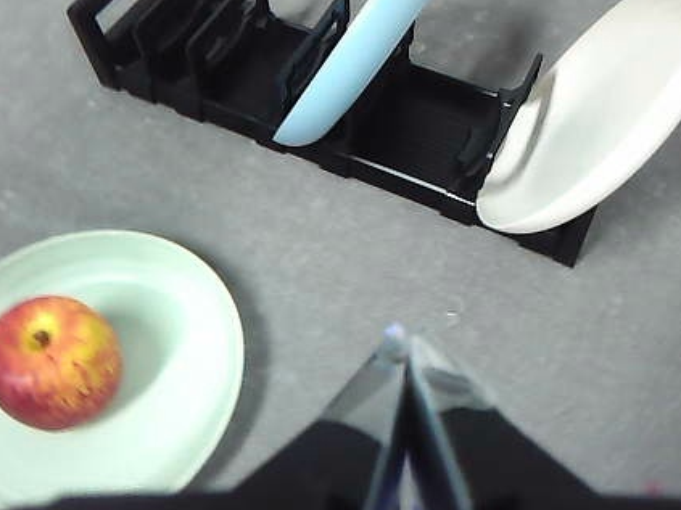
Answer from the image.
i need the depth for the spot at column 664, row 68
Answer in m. 0.393
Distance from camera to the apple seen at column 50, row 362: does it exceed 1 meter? No
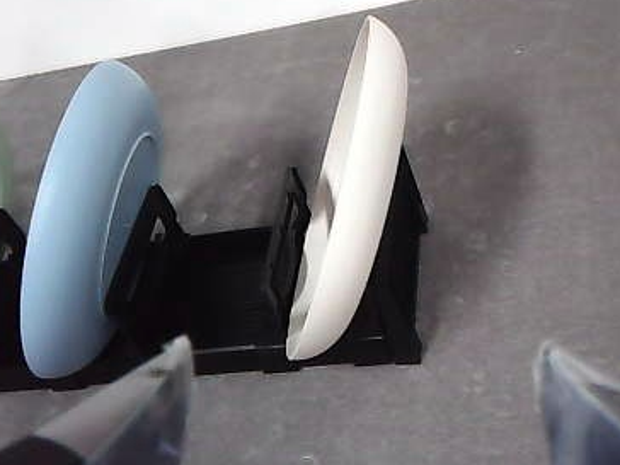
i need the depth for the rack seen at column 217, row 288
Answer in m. 0.557
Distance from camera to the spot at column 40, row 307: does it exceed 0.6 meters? No
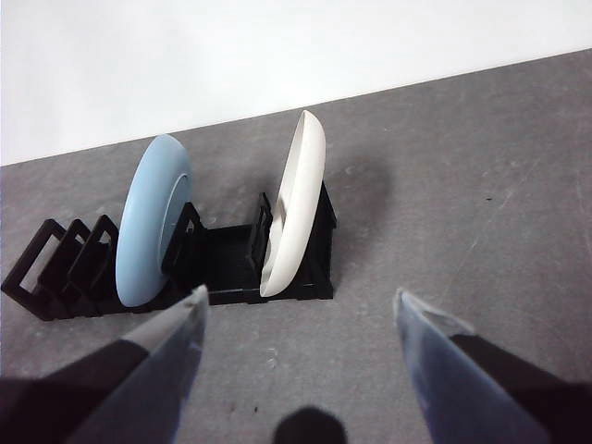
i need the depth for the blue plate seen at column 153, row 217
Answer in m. 0.405
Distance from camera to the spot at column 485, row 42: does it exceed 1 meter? No
